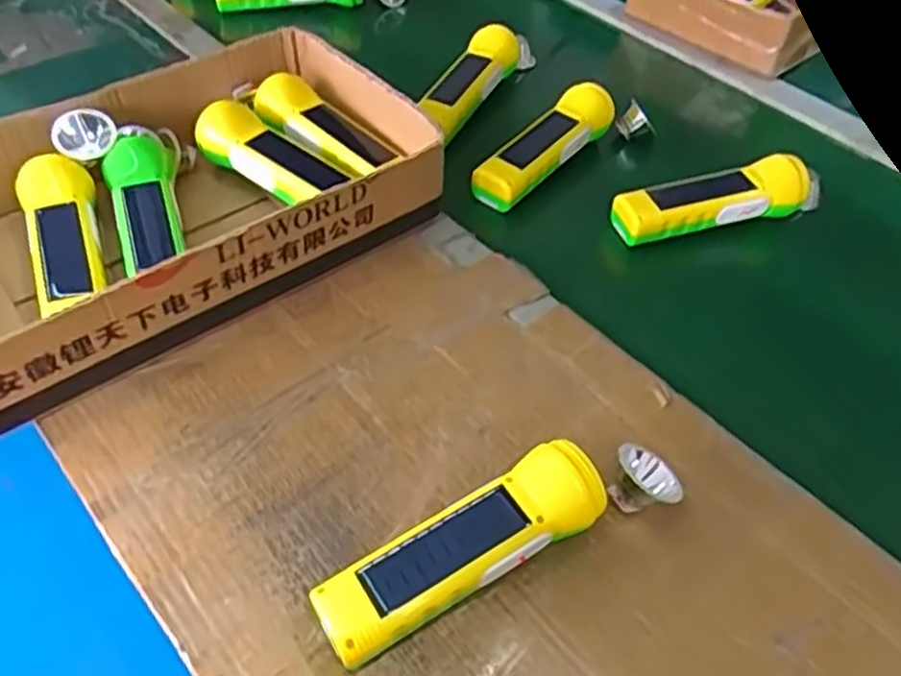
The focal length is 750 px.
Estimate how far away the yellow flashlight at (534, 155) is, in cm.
66.9
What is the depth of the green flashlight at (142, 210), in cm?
58.4
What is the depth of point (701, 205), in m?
0.616
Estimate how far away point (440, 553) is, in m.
0.383
